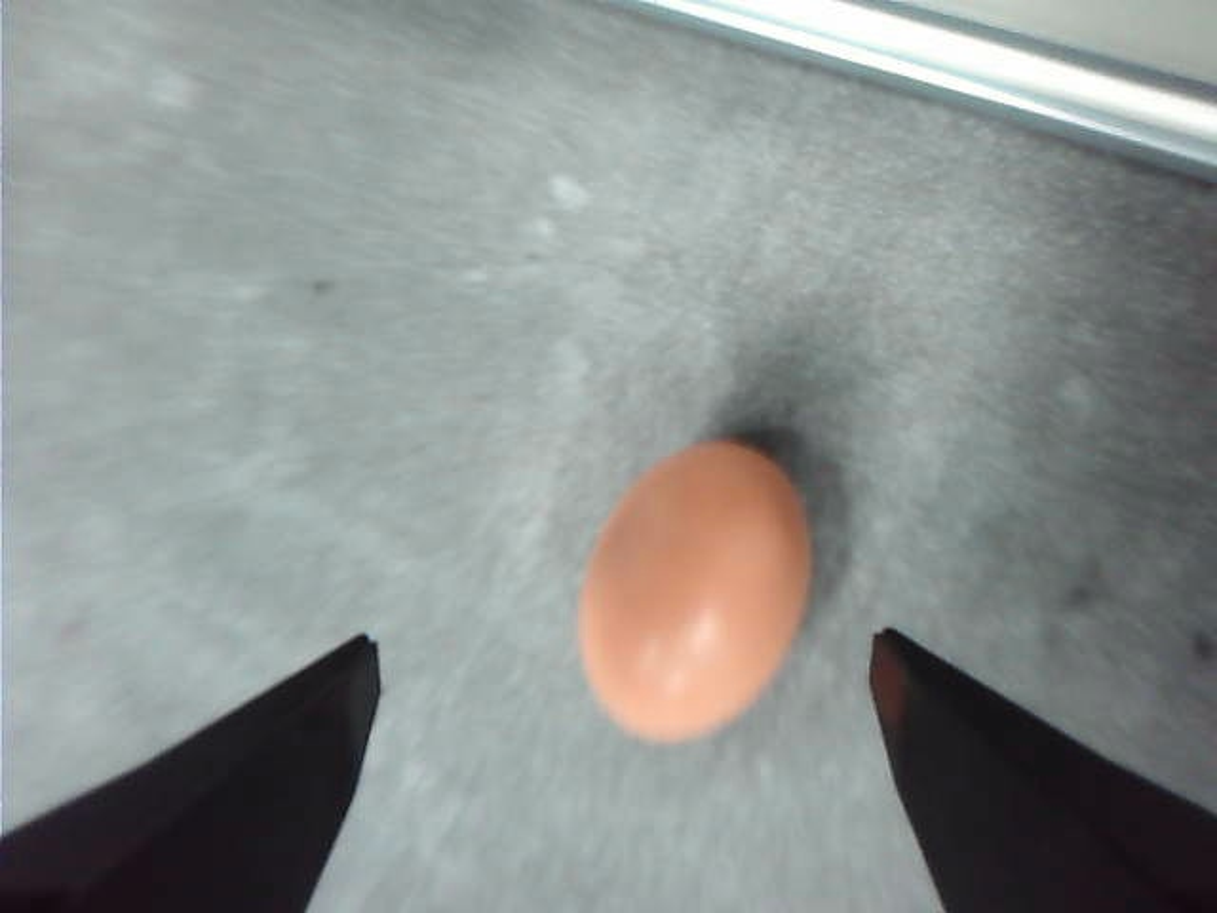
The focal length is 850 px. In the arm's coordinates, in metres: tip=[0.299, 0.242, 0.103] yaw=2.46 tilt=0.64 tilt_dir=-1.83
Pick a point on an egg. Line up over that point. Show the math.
Egg: pixel (698, 592)
Spot straight below the gripper: (683, 654)
Offset right in the image ≈ 0.003 m
Offset up in the image ≈ 0.011 m
Image right, in the arm's axes = (cos(yaw), sin(yaw)) = (cos(2.46), sin(2.46)) = (-0.777, 0.630)
Image up, in the arm's axes = (-sin(yaw), cos(yaw)) = (-0.630, -0.777)
Move = offset right × image right + offset up × image up = 0.003 × (-0.777, 0.630) + 0.011 × (-0.630, -0.777) = (-0.009, -0.007) m
New position = tip + move = (0.299, 0.242) + (-0.009, -0.007) = (0.290, 0.235) m
Length of the move = √((-0.009)² + (-0.007)²) = 0.011 m
Lined up already (within 0.02 m)? 0.011 < 0.02, so yes
